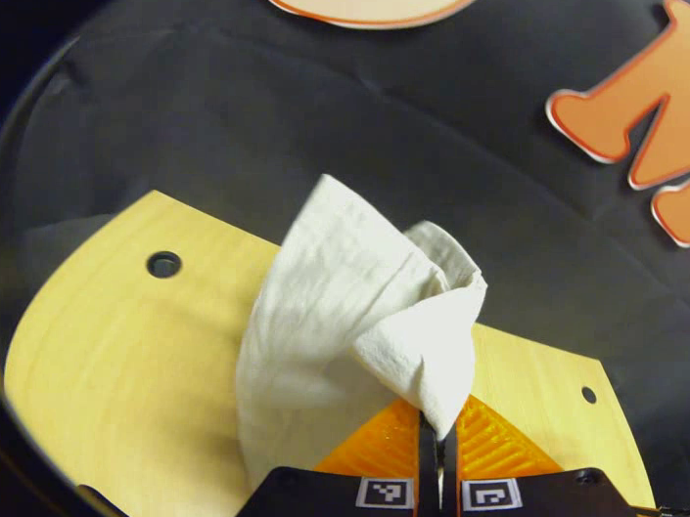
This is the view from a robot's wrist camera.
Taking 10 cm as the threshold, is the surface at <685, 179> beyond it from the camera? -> yes
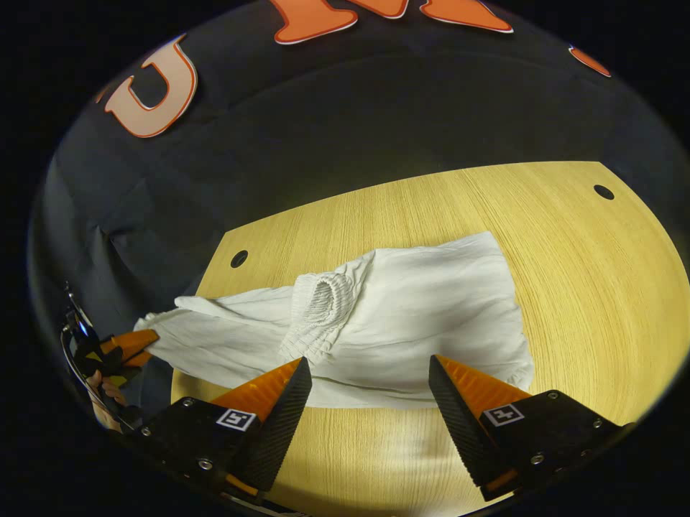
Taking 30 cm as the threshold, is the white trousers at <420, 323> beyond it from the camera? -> no
